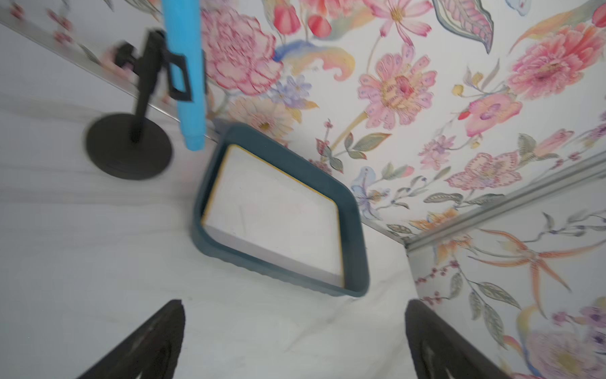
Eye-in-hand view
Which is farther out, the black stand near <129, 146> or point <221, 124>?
Point <221, 124>
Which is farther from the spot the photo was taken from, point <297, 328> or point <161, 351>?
Point <297, 328>
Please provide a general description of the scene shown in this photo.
A shallow tray with a dark blue-green rim and a pale interior rests on a white, faintly veined surface, near a black stand with a round base and an upright blue object. Behind them is a white backdrop printed with colourful flowers and leaves. Two dark gripper fingers intrude at the lower edge of the view.
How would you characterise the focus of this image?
The image is rather soft, with noticeable blur towards the left side.
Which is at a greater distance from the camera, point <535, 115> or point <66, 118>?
Point <535, 115>
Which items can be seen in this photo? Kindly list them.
A rimmed tray, a black stand, an upright blue object, a floral-patterned backdrop, a pale surface and two dark gripper fingers are visible.
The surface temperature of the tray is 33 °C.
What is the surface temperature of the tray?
The surface temperature of the tray is 33 °C.
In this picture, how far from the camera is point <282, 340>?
35.4 cm
